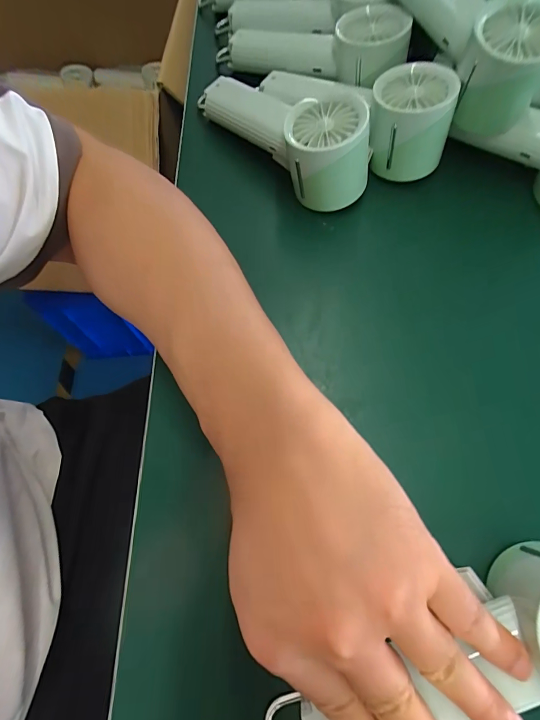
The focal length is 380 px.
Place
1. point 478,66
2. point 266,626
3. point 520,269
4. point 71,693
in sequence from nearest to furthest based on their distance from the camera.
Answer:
point 266,626 → point 478,66 → point 520,269 → point 71,693

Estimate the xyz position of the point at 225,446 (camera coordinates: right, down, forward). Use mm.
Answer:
(-22, 42, 183)

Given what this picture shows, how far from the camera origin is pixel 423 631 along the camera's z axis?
14.6 centimetres

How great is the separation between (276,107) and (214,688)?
45.1cm

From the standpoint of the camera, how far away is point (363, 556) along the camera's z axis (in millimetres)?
145

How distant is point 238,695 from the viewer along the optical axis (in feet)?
0.812

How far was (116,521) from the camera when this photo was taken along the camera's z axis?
0.477 meters

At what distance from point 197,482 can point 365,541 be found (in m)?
0.155

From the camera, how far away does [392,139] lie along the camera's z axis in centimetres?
29.3

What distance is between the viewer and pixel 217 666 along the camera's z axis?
25.6 centimetres

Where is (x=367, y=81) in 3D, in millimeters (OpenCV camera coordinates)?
(83, -238, 324)

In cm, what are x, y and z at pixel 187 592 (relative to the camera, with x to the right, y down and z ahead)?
(-5.9, 16.5, 27.0)

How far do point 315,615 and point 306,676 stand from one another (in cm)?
3.4

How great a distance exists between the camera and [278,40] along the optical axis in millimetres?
355

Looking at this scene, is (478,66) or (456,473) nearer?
(478,66)

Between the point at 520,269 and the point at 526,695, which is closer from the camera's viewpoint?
the point at 526,695

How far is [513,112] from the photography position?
0.937ft

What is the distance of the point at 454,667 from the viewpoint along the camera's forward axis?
155mm

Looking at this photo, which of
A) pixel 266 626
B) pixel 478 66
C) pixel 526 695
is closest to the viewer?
pixel 266 626

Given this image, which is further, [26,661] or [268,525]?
[26,661]

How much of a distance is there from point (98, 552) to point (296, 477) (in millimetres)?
429

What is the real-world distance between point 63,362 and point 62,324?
0.273 m
